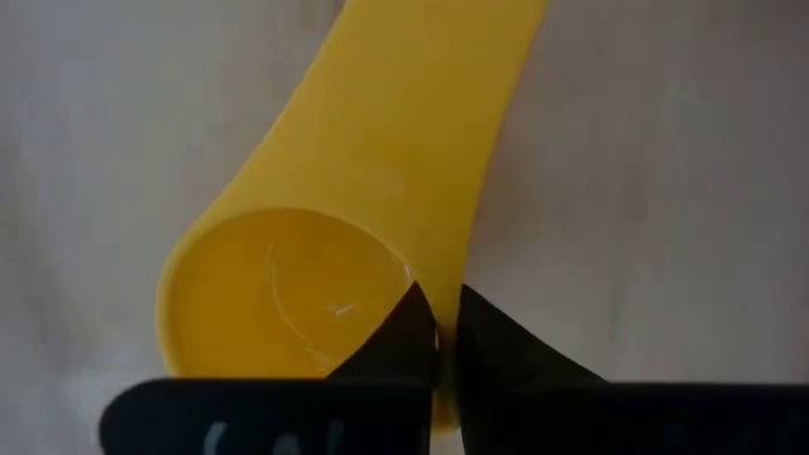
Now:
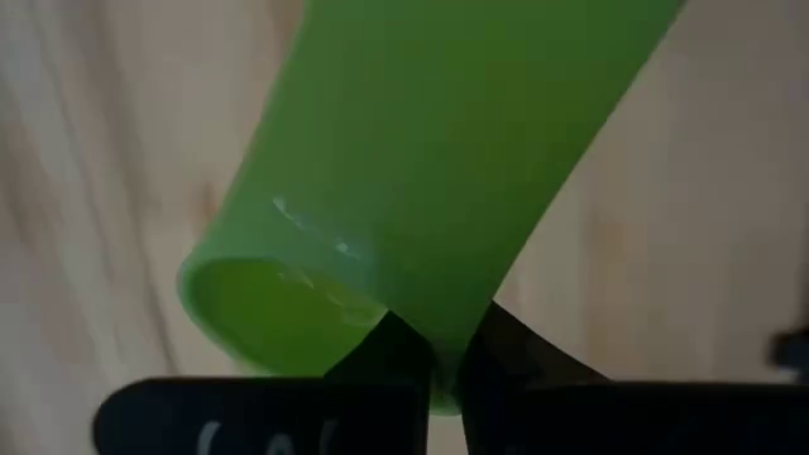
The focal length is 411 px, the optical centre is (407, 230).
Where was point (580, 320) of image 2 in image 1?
out of view
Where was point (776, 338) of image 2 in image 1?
out of view
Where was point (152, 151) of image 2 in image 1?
[65, 267]
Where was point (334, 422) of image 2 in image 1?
on the gripper
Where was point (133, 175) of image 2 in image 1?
[32, 307]
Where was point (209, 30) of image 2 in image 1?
[167, 23]
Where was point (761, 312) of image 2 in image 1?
out of view
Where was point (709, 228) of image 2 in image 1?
out of view
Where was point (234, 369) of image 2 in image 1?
out of view
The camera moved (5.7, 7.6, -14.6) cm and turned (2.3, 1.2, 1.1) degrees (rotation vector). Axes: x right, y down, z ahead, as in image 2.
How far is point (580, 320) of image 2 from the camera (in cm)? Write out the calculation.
Match in image 1: out of view, so can't triangulate
Estimated depth ≈ 29.8 cm
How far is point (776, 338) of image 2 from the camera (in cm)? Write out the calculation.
Match in image 1: out of view, so can't triangulate
Estimated depth ≈ 29.1 cm
